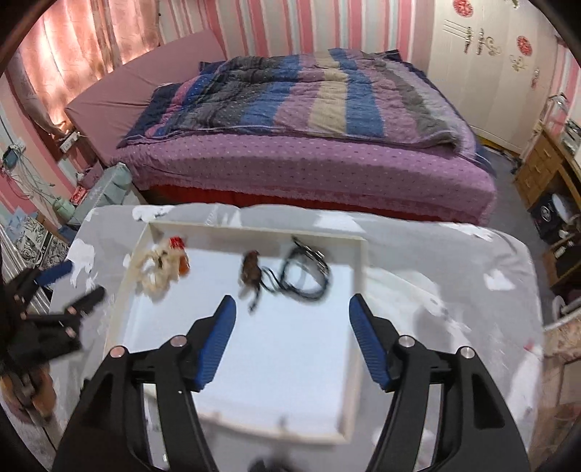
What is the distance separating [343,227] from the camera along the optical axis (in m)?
0.316

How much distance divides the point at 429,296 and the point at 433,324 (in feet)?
0.126

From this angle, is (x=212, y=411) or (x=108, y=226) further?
(x=108, y=226)

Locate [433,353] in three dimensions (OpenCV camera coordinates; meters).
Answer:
(0.056, 0.046, 0.067)

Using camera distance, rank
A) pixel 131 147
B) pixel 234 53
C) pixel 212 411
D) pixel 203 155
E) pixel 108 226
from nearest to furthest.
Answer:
pixel 212 411
pixel 108 226
pixel 203 155
pixel 131 147
pixel 234 53

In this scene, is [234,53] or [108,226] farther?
[234,53]

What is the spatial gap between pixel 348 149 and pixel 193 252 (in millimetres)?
742

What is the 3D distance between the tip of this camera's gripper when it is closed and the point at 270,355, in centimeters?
14.7

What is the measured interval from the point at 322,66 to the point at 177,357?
1860 millimetres

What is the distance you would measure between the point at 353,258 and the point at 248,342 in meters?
0.168

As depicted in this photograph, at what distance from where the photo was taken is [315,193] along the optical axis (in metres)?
0.990

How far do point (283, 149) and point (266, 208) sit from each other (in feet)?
2.018

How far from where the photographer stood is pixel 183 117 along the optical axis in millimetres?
1061

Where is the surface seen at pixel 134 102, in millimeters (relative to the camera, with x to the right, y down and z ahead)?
(-1147, -996, 1110)

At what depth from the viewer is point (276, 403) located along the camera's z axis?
204 mm

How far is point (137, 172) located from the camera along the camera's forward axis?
1071 millimetres

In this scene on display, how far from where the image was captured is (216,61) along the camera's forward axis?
185.3 centimetres

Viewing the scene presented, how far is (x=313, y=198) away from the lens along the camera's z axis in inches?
39.89

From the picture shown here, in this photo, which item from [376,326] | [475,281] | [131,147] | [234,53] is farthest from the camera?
[234,53]

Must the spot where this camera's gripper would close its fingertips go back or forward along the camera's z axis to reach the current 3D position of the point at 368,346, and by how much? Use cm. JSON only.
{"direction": "back", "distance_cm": 4.5}

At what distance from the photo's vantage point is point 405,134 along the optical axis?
30.62 inches

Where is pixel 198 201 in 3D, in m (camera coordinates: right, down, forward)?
(-0.530, -0.210, 1.190)

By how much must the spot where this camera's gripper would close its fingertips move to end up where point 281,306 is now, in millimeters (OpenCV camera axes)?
(-12, 47, 136)

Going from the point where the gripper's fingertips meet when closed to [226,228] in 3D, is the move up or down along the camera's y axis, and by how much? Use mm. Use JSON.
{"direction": "up", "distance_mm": 49}

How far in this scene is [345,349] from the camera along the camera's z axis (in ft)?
0.758

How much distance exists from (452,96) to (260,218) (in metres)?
2.302
